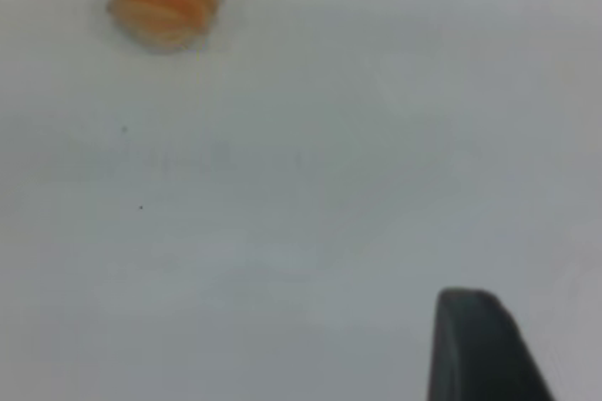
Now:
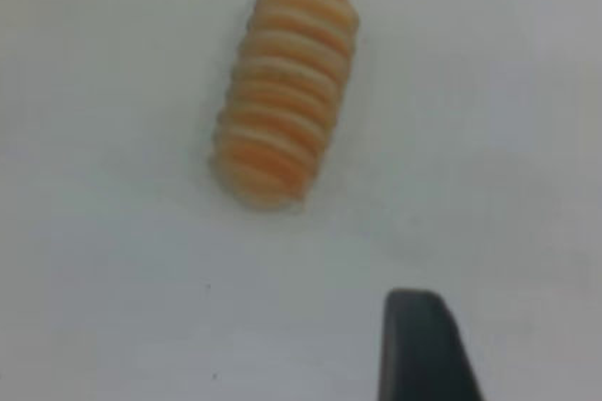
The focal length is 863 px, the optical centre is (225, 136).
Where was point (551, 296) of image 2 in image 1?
[447, 94]
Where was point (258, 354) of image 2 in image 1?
[179, 182]
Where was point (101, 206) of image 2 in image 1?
[8, 67]
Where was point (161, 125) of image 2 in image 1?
out of view
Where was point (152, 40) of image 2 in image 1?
out of view
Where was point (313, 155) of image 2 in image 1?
out of view
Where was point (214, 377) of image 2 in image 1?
[139, 207]
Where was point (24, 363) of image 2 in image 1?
out of view
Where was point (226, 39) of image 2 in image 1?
out of view
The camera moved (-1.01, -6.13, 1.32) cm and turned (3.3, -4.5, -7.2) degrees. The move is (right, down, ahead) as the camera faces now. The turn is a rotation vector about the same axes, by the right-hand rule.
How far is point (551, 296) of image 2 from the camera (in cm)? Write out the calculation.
Same point in image 1: (447, 94)
Lens distortion: small
Corrected for the turn = (447, 94) rotated by (-3.3, 4.5, 7.2) degrees = (521, 176)
Disparity in y = 176 - 296 = -120 px
Pixels from centre = 176 - 136 = 40 px
Depth = (focal length * move down - pixels from centre * move ahead) / disparity = (863 * (-6.13) - 40 * 1.32) / (-120) = (-5290.19 - 52.8) / (-120) = -5342.99 / (-120) = 44.5 cm
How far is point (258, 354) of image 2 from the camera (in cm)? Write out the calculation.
Same point in image 1: (179, 182)
Lens distortion: small
Corrected for the turn = (179, 182) rotated by (-3.3, 4.5, 7.2) degrees = (238, 230)
Disparity in y = 230 - 354 = -124 px
Pixels from centre = 230 - 136 = 94 px
Depth = (focal length * move down - pixels from centre * move ahead) / disparity = (863 * (-6.13) - 94 * 1.32) / (-124) = (-5290.19 - 124.08) / (-124) = -5414.27 / (-124) = 43.7 cm
